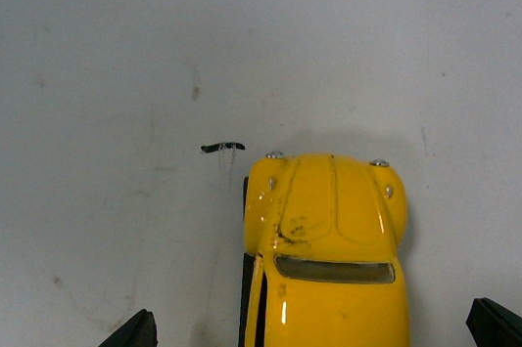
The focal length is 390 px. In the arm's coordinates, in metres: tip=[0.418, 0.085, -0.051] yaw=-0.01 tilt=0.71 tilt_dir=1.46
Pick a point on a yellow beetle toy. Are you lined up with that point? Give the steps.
Yellow beetle toy: at (329, 319)
Spot straight below the gripper: (295, 312)
Offset right in the image ≈ 0.007 m
Offset up in the image ≈ -0.001 m
Image right, in the arm's axes = (cos(yaw), sin(yaw)) = (cos(-0.01), sin(-0.01)) = (1.000, -0.010)
Image up, in the arm's axes = (-sin(yaw), cos(yaw)) = (0.010, 1.000)
Move = offset right × image right + offset up × image up = 0.007 × (1.000, -0.010) + (-0.001) × (0.010, 1.000) = (0.007, -0.001) m
New position = tip + move = (0.418, 0.085) + (0.007, -0.001) = (0.425, 0.084) m
Distance to move = √(0.007² + (-0.001)²) = 0.007 m
Lined up (within 0.02 m)? 0.007 < 0.02, so yes
